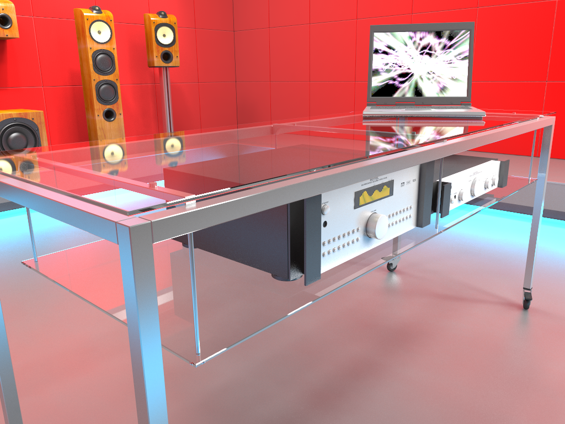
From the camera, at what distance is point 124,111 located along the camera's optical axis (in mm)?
4273

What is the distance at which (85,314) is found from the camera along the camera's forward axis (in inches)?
68.8

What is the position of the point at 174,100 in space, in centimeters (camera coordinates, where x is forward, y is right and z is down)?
(463, -102, -105)

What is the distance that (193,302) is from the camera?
0.60 meters

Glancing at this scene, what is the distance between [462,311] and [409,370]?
0.45m

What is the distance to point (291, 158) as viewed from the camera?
2.50 ft

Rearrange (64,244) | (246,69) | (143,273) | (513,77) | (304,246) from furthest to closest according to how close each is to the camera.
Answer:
(246,69), (513,77), (64,244), (304,246), (143,273)

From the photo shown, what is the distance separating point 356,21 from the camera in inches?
160

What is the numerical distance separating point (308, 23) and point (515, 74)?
1.87 m

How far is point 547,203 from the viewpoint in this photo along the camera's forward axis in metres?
2.64

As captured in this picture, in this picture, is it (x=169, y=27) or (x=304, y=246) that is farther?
(x=169, y=27)

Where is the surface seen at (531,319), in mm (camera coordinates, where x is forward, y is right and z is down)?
(1670, 850, 368)

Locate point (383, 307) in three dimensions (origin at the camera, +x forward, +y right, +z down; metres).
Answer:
(1.78, 0.37, 0.35)

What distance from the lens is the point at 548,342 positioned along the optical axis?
1530 millimetres

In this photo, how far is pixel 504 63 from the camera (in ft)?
11.1

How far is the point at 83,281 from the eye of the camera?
33.0 inches

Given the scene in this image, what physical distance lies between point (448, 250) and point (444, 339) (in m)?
0.85

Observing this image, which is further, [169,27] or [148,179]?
[169,27]

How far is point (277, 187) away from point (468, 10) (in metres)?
3.41

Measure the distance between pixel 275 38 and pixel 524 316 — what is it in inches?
146

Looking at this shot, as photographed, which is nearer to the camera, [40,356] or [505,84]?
[40,356]

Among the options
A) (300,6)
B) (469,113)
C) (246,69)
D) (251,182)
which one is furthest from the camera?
(246,69)

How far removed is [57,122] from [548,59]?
11.7ft
